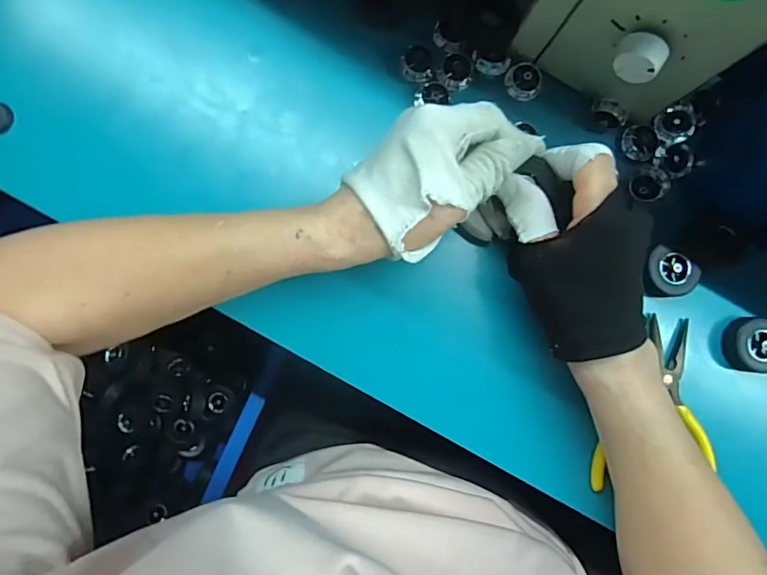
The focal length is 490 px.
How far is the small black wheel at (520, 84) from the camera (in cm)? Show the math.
Edges: (523, 61), (523, 101)
Real size ≈ 2.7 cm
Apparent size = 101 - 61 = 40 px
Distance from the camera = focal length · real size / apparent size = 490 · 2.7 / 40 = 33.1 cm
